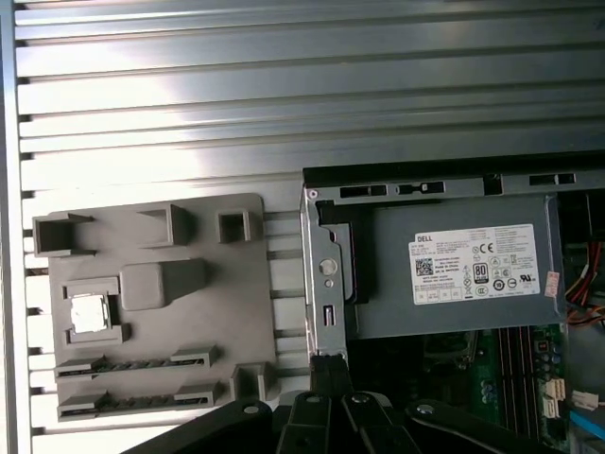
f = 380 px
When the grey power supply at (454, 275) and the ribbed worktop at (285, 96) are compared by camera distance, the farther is the ribbed worktop.
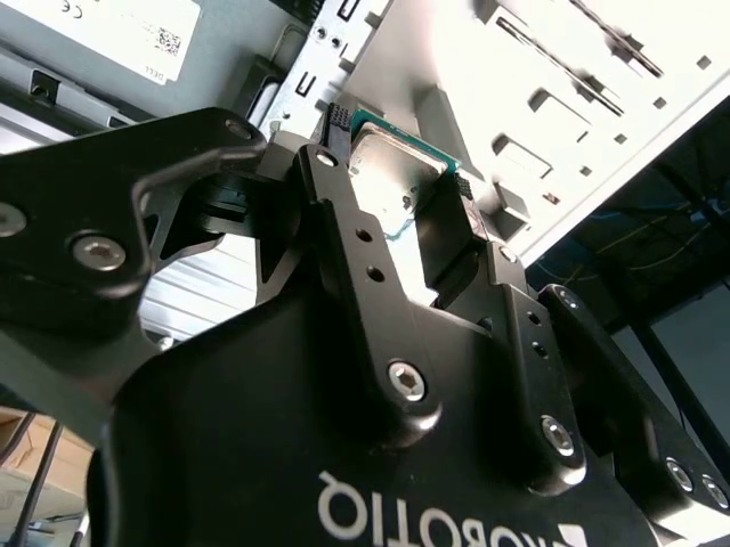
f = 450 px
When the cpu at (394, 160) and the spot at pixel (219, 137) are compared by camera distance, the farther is the cpu at (394, 160).
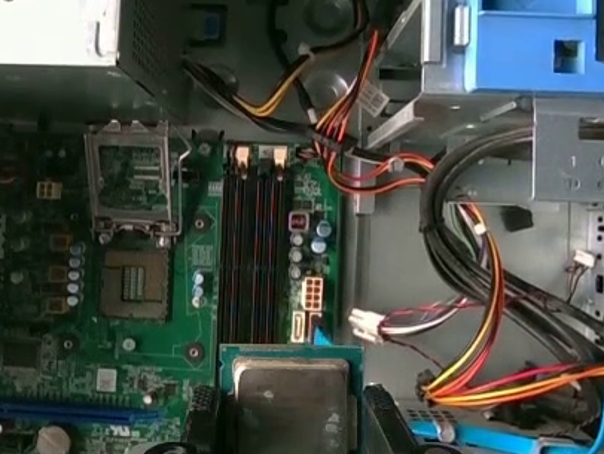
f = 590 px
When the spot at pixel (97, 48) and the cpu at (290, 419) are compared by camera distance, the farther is the spot at pixel (97, 48).
